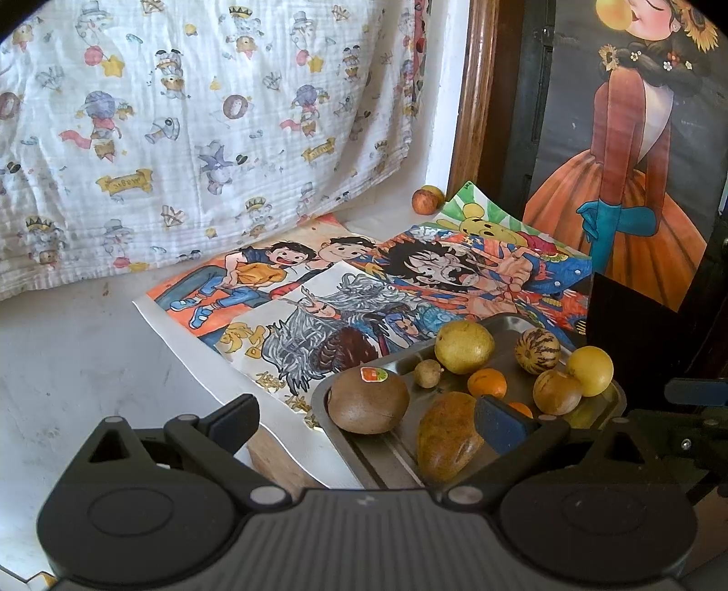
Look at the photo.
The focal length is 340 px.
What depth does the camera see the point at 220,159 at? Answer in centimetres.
38.6 cm
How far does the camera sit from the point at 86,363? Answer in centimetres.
33.5 cm
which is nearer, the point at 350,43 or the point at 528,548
the point at 528,548
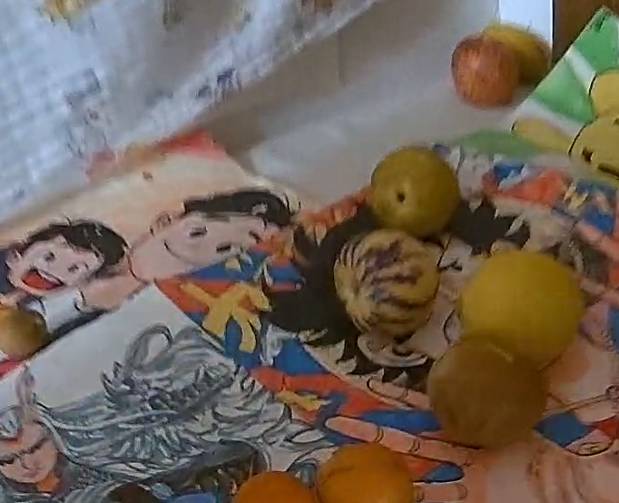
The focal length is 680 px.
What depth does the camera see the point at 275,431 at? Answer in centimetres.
29.3 cm
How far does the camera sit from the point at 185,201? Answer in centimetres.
47.3 cm
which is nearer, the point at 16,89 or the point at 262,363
the point at 262,363
